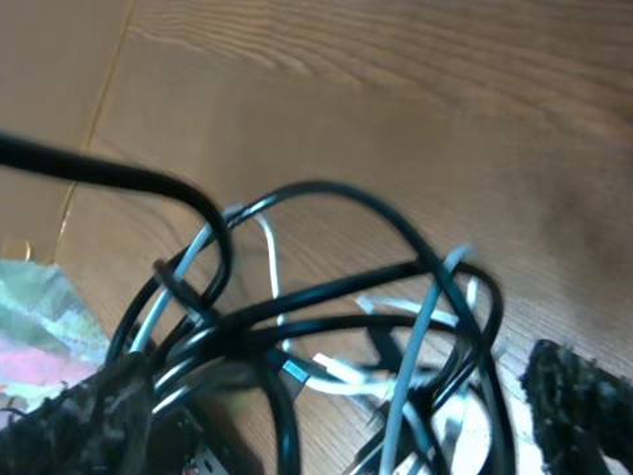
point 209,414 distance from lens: 47.6 centimeters.
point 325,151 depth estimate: 41.7 centimeters.
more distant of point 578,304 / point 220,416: Point 220,416.
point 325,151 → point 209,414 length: 31.4 centimeters.
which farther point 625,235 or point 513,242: Point 513,242.
